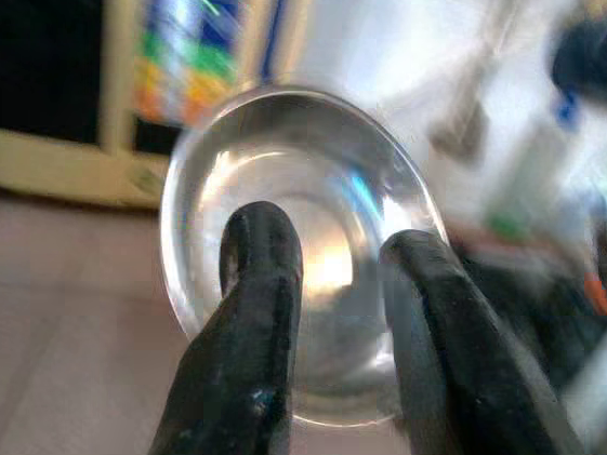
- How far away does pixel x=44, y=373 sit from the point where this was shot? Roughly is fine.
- 22 centimetres
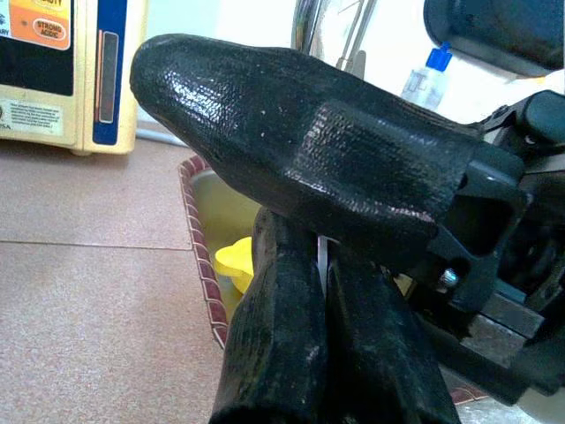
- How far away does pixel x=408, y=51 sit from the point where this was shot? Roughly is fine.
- 52 centimetres
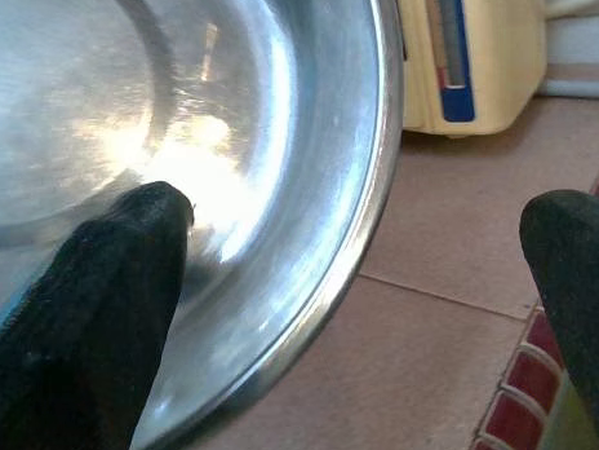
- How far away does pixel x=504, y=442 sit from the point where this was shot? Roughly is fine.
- 16 centimetres
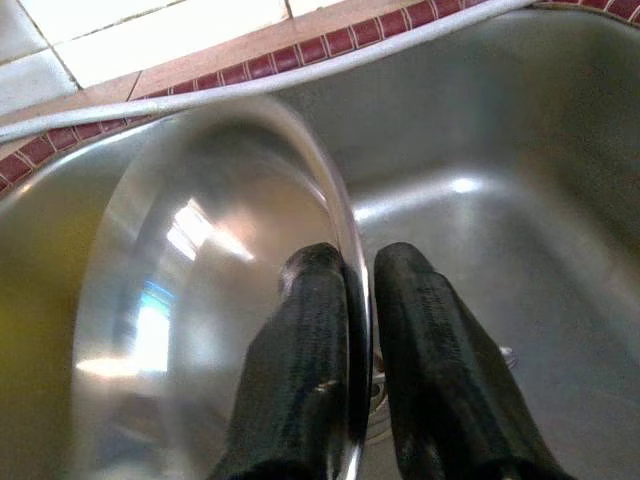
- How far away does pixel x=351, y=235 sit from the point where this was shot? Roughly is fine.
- 9 centimetres
